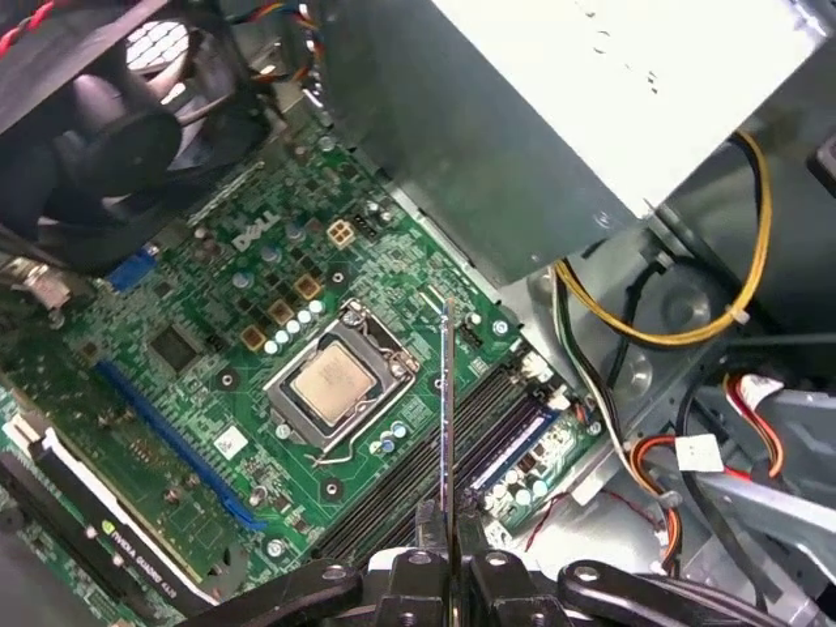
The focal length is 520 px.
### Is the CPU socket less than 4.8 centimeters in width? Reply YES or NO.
NO.

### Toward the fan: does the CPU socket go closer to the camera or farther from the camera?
Closer.

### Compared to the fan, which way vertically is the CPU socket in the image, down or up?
Down.

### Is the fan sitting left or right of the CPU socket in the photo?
Left.

